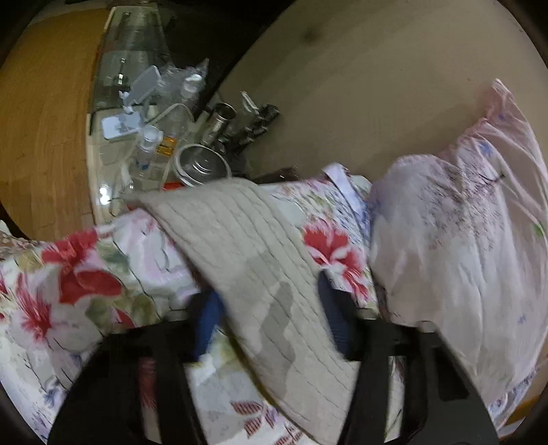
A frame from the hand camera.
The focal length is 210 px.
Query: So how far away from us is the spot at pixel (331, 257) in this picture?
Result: 0.176 meters
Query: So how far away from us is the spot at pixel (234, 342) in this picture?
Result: 0.109 meters
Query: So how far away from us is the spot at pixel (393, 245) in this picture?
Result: 0.204 meters
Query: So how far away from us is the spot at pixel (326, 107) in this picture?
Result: 0.379 meters
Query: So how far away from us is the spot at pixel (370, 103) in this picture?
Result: 0.319 meters
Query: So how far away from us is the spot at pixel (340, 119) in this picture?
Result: 0.369 meters
